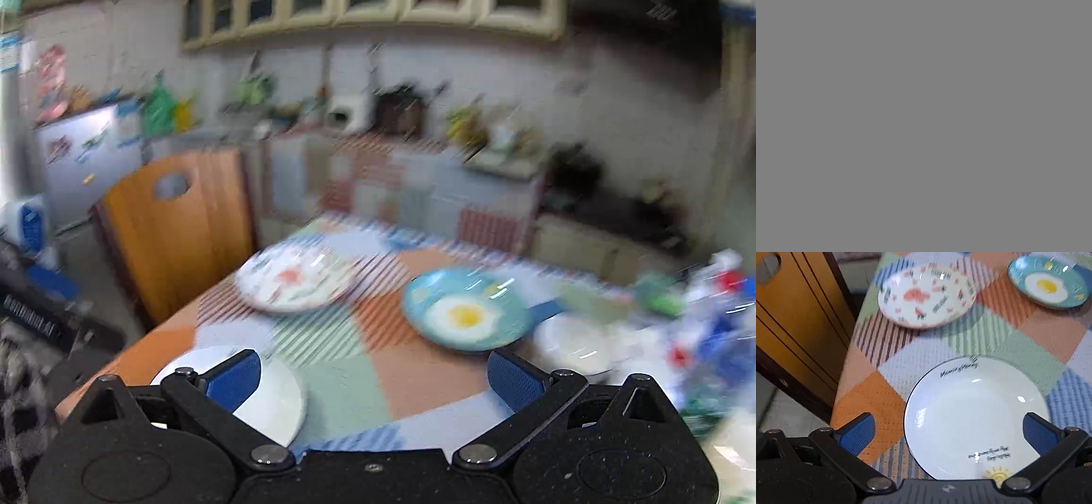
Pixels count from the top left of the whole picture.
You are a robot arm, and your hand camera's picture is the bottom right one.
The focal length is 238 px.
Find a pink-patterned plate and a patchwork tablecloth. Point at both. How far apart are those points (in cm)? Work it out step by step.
Pink-patterned plate: at (927, 301), depth ≈ 47.6 cm
Patchwork tablecloth: at (1008, 340), depth ≈ 42.1 cm
Difference across the image ≈ 17.4 cm
Depth difference = 47.6 - 42.1 = 5.5 cm
Total distance = sqrt(difference across the image^2 + depth difference^2) = sqrt(17.4^2 + 5.5^2) = 18.2 cm
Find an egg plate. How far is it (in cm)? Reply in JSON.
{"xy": [1047, 282], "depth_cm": 51.1}
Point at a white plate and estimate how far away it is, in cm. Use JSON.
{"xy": [973, 414], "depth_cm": 33.6}
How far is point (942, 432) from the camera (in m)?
0.319
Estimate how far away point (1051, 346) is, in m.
0.411
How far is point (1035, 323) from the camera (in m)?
0.445
